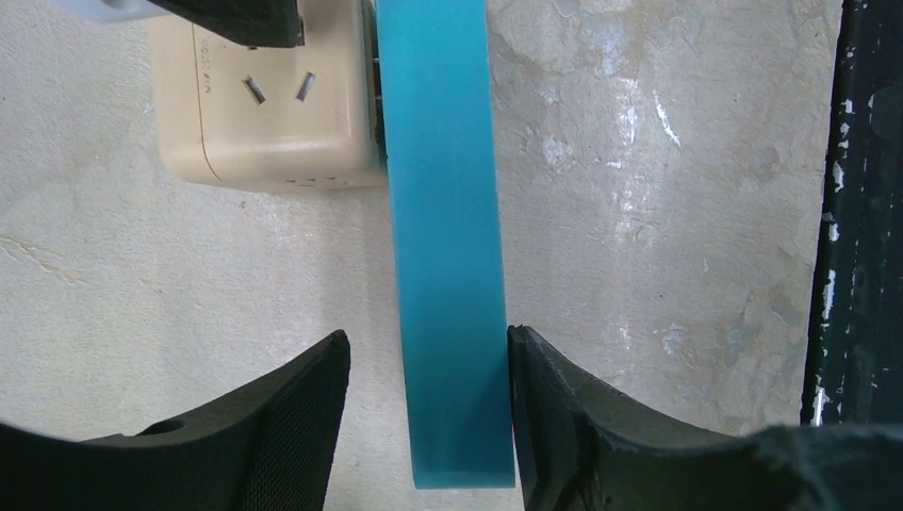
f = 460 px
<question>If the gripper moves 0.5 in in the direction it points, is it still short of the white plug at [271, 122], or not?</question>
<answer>yes</answer>
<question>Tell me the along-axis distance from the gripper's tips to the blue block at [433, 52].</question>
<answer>1.7 in</answer>
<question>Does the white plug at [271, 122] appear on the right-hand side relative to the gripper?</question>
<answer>no</answer>
